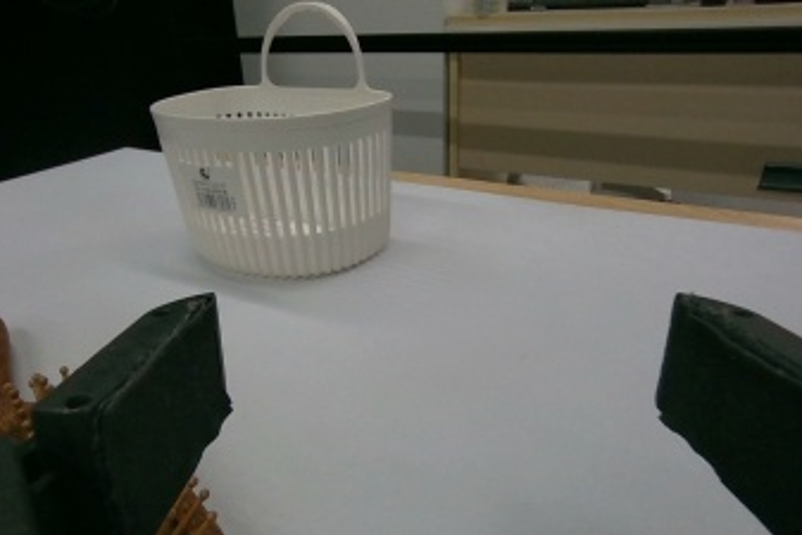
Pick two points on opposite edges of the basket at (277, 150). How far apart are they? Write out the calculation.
Actual size ≈ 13.8 cm
Opposite edges: (174, 181), (388, 115)
Size in pixels = √((388 − 174)² + (181 − 115)²) = 224 px
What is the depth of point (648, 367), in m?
0.24
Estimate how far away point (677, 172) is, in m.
1.32
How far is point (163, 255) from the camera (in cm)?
37.2
